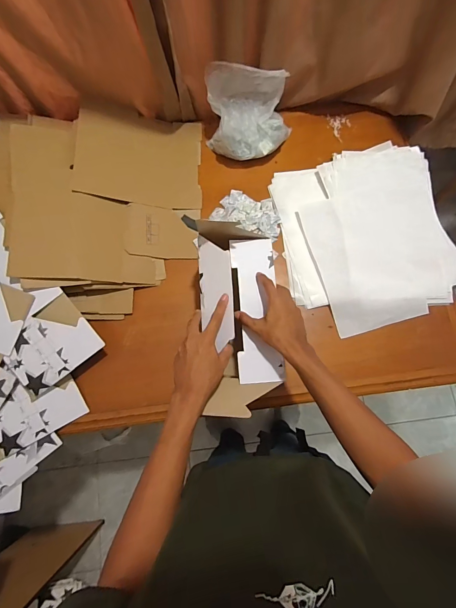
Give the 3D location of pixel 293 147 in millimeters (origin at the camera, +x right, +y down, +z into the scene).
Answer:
(181, -432, 876)

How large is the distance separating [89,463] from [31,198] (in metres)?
1.23

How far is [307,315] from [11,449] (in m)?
0.73

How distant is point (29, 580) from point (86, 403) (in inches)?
28.15

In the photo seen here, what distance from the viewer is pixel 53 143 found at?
0.76 meters

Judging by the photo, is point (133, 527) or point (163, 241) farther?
point (163, 241)

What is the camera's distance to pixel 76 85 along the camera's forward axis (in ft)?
2.51

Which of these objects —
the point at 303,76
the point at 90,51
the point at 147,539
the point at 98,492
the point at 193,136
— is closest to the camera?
the point at 147,539

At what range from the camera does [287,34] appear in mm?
691

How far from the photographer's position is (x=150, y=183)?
2.727 ft

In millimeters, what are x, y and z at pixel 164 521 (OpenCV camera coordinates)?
(-80, 273, 399)

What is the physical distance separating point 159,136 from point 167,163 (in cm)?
8.4

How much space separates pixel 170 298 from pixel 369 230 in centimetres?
52.0

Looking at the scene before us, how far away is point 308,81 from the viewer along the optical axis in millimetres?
816

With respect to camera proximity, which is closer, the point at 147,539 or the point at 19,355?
the point at 147,539

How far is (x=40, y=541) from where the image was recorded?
118.2 cm

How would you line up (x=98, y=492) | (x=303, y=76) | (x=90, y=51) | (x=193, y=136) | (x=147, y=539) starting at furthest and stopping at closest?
(x=98, y=492) > (x=193, y=136) > (x=303, y=76) > (x=90, y=51) > (x=147, y=539)

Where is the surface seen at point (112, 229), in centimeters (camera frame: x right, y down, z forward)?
(-27.9, -18.0, 76.8)

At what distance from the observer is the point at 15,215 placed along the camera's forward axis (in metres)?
0.71

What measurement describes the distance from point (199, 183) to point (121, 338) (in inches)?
17.90

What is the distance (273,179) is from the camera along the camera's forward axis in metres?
0.85

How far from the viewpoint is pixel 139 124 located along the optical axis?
86.1 centimetres

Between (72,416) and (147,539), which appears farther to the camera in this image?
(72,416)
